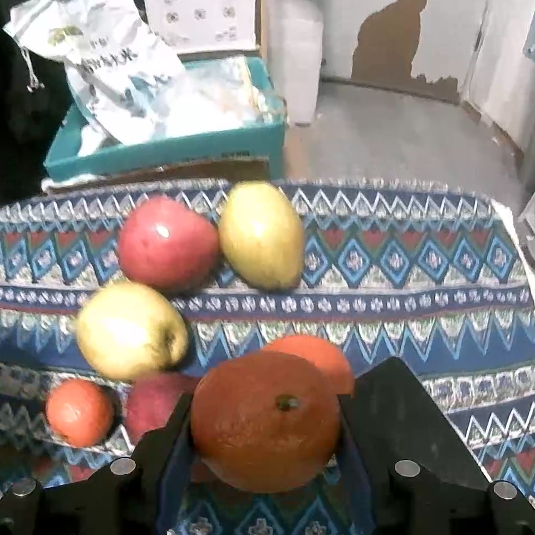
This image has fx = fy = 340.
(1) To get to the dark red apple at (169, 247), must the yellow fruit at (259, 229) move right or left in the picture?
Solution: left
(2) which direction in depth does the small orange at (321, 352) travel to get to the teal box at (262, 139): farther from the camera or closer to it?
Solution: farther
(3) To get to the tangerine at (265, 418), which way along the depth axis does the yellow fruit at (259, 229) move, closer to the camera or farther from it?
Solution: closer
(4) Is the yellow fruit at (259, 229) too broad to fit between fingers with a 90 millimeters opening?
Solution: nope
